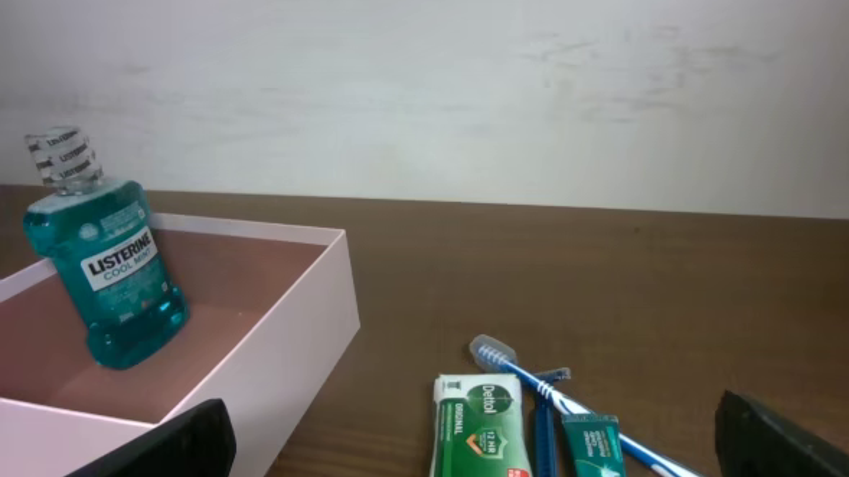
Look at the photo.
If I want the fingers aimed exactly at the toothpaste tube, how do I shift them without going forward?
1: left by 2.9 inches, down by 5.6 inches
2: right by 2.9 inches, up by 5.6 inches
3: right by 2.9 inches, down by 5.6 inches
4: left by 2.9 inches, up by 5.6 inches
=> 3
If I want the fingers aimed exactly at the blue-white toothbrush, how do I shift them without going forward?
1: right by 4.1 inches, down by 6.0 inches
2: left by 4.1 inches, down by 6.0 inches
3: left by 4.1 inches, up by 6.0 inches
4: right by 4.1 inches, up by 6.0 inches
=> 1
If I want the fingers aimed exactly at the blue razor, how do I shift them without going forward?
1: left by 2.0 inches, down by 5.7 inches
2: right by 2.0 inches, up by 5.7 inches
3: left by 2.0 inches, up by 5.7 inches
4: right by 2.0 inches, down by 5.7 inches
=> 4
If I want the fingers aimed exactly at the green-and-white soap packet, how do I shift them without going forward?
1: right by 0.6 inches, down by 5.1 inches
2: right by 0.6 inches, up by 5.1 inches
=> 1
